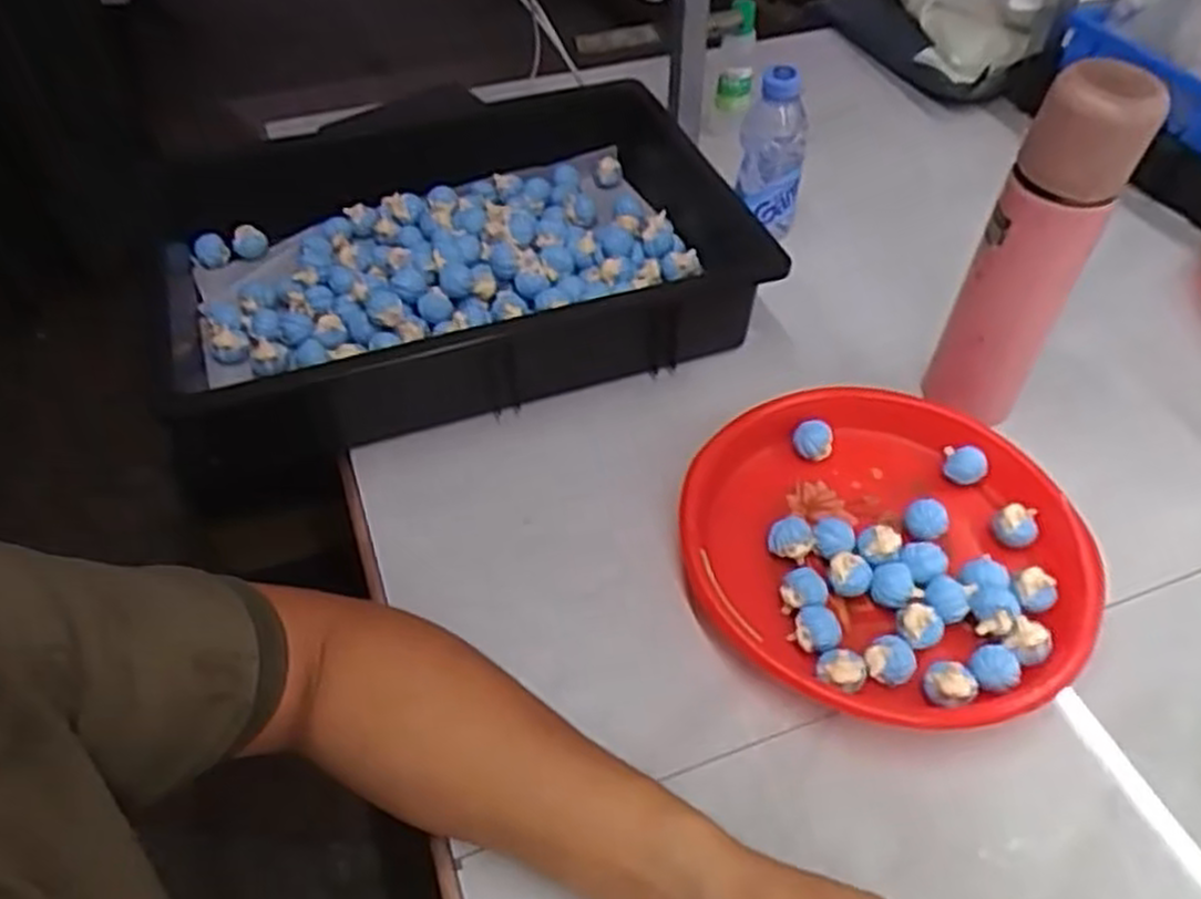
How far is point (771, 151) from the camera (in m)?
0.733
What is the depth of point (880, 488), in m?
0.548
